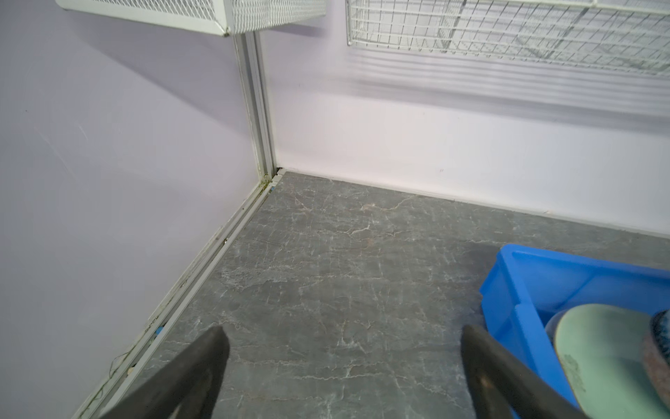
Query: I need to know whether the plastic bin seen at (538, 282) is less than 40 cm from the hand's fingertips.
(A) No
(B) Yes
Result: (B)
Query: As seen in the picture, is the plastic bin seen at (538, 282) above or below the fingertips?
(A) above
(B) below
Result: (A)
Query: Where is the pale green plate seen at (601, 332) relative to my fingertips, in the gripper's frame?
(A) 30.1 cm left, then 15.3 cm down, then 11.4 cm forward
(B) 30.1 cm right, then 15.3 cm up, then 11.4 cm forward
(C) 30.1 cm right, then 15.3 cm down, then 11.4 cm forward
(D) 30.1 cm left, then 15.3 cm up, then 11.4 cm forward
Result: (C)
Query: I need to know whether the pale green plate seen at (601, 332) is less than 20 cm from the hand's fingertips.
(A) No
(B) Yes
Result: (A)
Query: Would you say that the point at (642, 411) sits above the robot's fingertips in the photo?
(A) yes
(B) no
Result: (B)
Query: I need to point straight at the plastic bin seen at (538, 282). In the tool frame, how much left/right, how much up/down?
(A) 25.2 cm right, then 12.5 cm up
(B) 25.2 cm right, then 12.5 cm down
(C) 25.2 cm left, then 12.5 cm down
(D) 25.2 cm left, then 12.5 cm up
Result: (B)
